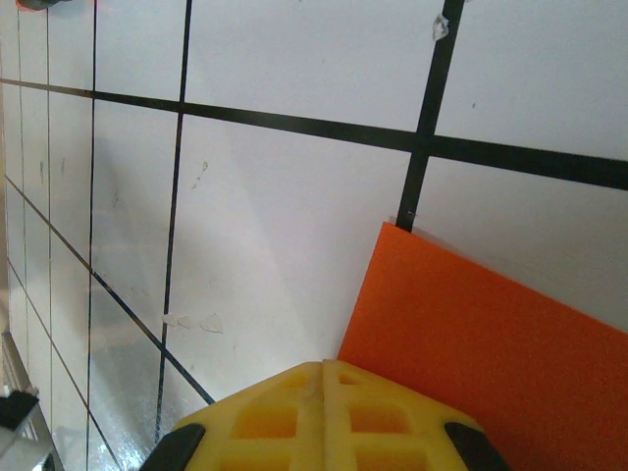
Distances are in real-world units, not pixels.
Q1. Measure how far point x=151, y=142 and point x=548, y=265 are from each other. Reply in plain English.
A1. The estimated distance from point x=548, y=265 to point x=151, y=142 is 15.0 centimetres.

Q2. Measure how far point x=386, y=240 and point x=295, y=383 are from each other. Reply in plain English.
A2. The estimated distance from point x=295, y=383 to point x=386, y=240 is 3.5 centimetres.

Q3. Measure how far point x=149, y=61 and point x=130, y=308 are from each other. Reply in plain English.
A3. The estimated distance from point x=130, y=308 to point x=149, y=61 is 11.4 centimetres.

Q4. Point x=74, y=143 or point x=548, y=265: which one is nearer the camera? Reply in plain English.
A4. Checking point x=74, y=143 against point x=548, y=265, the one with less depth is point x=548, y=265.

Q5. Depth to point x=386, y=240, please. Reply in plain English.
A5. The depth of point x=386, y=240 is 8.1 centimetres.

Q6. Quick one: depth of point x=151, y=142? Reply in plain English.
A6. Point x=151, y=142 has a depth from the camera of 16.0 centimetres.

